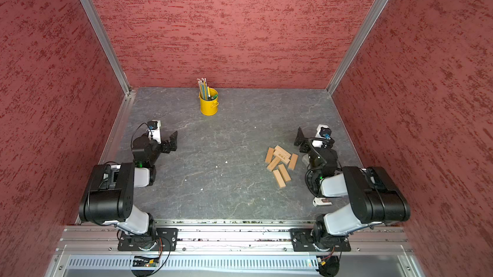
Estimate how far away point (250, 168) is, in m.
0.93
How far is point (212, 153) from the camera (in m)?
0.98
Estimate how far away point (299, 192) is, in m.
0.87
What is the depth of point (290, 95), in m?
1.22
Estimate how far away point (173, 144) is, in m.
0.86
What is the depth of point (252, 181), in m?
0.90
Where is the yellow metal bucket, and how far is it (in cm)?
(208, 107), 106.3 cm
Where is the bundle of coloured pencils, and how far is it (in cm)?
(205, 92), 105.3 cm
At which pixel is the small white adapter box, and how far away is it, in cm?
(317, 201), 82.3 cm
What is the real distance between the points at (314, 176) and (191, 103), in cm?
70.6
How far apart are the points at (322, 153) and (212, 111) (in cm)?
56.5
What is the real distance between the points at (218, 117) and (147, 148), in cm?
46.3
